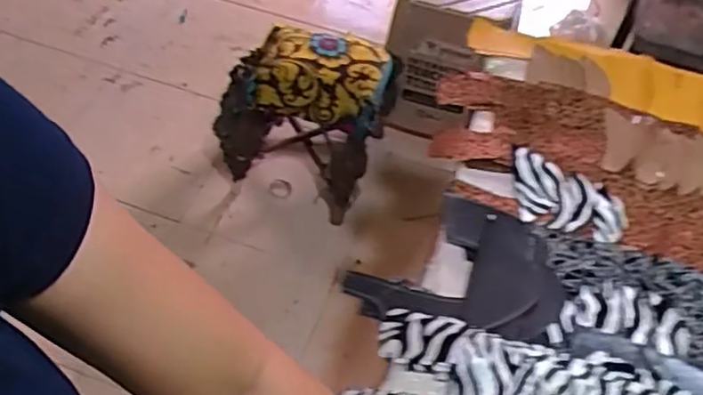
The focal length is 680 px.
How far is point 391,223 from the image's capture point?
1704 mm

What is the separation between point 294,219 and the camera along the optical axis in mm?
1718

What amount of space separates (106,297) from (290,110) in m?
1.18

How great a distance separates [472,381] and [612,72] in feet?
1.64

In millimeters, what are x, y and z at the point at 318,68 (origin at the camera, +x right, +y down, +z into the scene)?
(-73, -281, 1479)

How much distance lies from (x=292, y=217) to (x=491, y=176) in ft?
3.20

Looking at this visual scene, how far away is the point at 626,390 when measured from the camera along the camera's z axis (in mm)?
615

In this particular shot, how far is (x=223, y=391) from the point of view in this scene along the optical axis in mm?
369

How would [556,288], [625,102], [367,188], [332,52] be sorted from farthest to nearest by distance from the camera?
[367,188], [332,52], [625,102], [556,288]

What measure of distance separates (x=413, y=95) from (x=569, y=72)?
2.746 feet

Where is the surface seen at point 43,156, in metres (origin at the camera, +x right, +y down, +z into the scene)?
(-0.132, -0.018, 0.291)

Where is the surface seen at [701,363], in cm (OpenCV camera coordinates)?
(33.4, 15.8, 65.0)

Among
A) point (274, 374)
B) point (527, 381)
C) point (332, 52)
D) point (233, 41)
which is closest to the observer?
point (274, 374)

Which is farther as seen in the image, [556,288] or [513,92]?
[513,92]

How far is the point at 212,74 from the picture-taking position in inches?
76.13

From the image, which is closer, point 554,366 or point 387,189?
point 554,366

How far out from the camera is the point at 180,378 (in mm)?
348

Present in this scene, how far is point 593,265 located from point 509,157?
17.1 centimetres

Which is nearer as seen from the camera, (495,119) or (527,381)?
(527,381)

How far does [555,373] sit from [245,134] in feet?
3.47

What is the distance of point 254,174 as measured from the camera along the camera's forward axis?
68.87 inches

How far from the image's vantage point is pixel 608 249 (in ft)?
2.37

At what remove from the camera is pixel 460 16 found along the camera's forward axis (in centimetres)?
156.8
